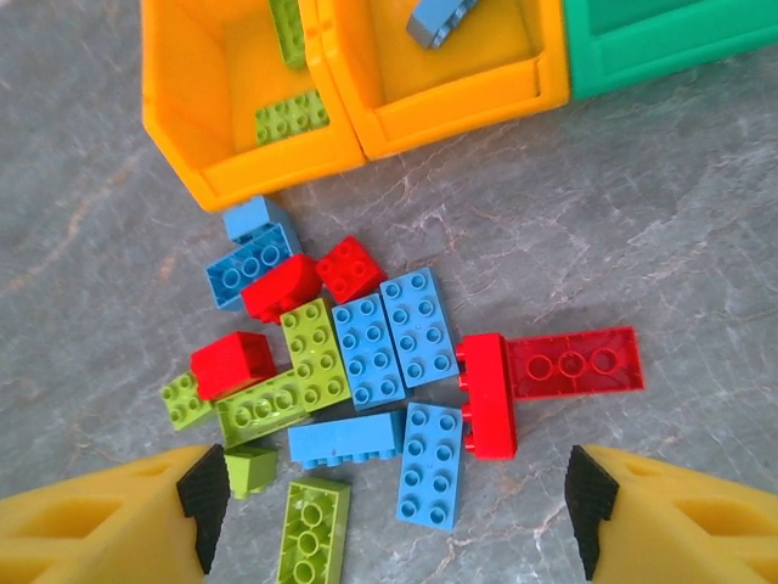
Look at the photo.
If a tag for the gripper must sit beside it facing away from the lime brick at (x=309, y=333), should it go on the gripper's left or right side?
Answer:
right
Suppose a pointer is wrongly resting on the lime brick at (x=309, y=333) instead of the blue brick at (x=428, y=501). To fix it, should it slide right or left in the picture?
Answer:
right
